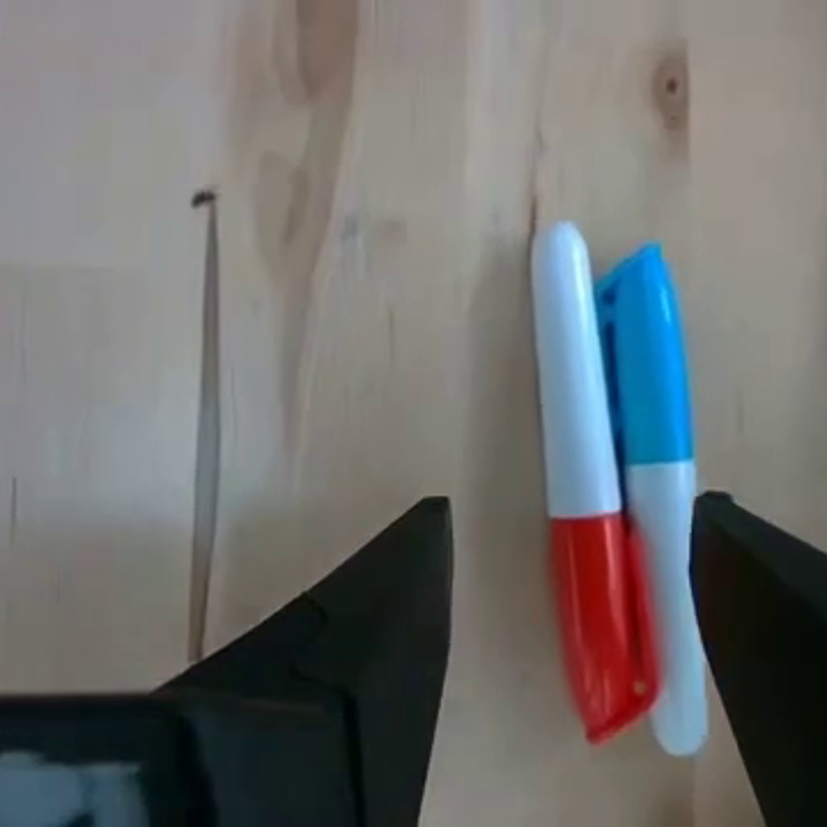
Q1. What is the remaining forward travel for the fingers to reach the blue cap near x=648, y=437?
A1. Roughly 2.3 centimetres

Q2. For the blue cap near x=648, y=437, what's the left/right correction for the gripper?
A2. Right by 1.2 centimetres

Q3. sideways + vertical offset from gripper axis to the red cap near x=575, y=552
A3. Left by 0.0 centimetres and down by 1.0 centimetres

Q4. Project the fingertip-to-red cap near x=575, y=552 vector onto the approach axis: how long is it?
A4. Roughly 1.4 centimetres

